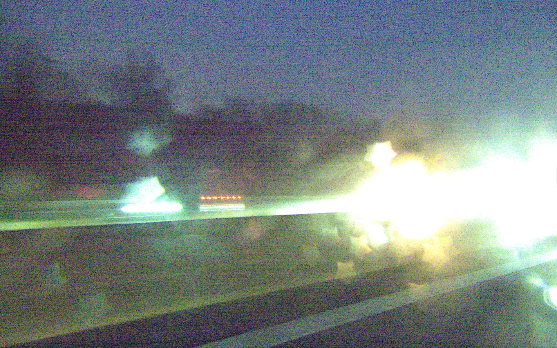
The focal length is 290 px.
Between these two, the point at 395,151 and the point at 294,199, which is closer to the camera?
the point at 294,199

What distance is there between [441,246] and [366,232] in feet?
6.59

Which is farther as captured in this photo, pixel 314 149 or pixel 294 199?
pixel 314 149

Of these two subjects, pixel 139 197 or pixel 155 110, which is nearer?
pixel 139 197

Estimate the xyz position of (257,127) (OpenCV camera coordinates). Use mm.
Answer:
(-3829, -7608, 46475)

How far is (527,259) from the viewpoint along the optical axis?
5.38 m

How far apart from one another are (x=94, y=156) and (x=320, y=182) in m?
27.8

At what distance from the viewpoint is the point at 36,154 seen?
24037mm

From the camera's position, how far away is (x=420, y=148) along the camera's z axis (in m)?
44.4

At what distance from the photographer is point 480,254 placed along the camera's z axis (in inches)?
244

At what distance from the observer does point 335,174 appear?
44.2m

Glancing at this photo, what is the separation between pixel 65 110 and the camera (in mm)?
33764

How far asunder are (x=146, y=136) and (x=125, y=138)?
2129mm

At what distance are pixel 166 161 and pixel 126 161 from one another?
11.9 ft

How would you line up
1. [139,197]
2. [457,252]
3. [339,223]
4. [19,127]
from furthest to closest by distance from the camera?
[19,127] → [139,197] → [457,252] → [339,223]

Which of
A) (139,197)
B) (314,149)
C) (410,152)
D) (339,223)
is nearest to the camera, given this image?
(339,223)

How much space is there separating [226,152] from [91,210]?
18273 mm

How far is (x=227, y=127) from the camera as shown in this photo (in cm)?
4370

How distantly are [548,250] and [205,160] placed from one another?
33.5 meters

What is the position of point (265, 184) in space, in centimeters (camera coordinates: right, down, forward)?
(-185, 88, 3360)

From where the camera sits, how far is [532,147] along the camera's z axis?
33.3m

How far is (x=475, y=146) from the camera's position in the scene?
37.5 meters

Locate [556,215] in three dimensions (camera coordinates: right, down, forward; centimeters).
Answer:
(885, 123, 916)
